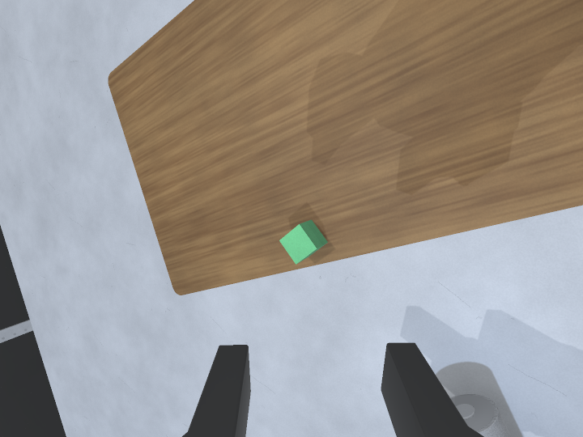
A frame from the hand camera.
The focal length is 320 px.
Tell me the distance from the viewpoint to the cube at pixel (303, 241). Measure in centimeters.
20.0cm
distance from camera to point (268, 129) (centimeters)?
22.1cm
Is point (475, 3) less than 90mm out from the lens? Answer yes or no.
no
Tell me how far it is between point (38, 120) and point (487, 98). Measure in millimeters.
422mm
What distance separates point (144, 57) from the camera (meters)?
0.265m
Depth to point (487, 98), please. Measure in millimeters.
161mm
